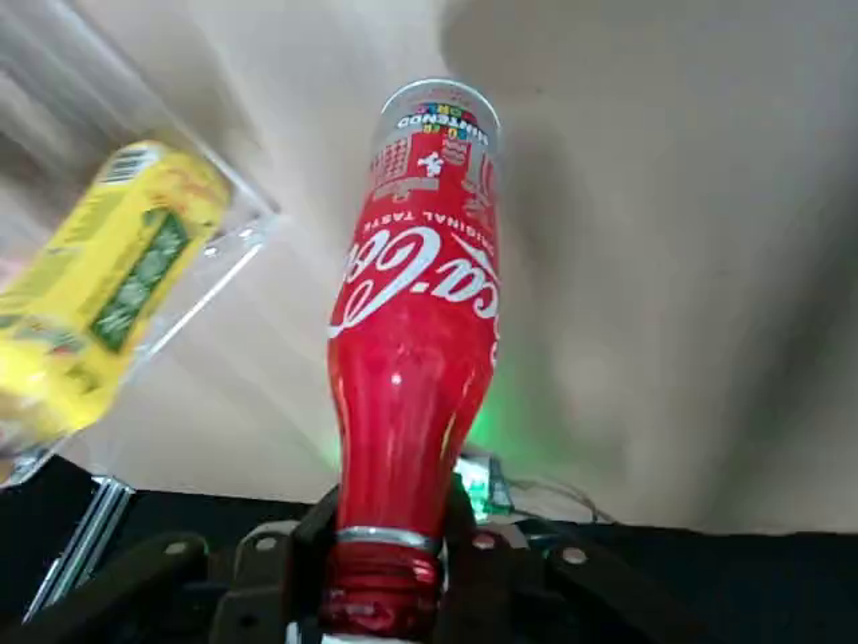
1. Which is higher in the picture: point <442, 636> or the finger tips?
the finger tips
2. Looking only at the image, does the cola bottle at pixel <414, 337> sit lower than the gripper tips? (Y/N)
N
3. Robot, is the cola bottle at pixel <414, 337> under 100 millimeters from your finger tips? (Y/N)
Y
